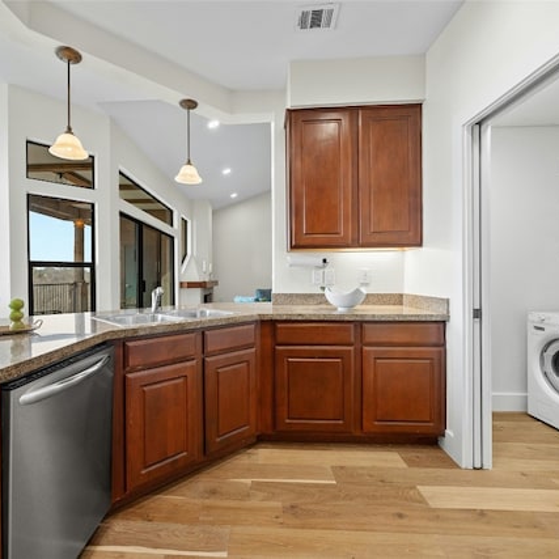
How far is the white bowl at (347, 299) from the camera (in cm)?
280.7
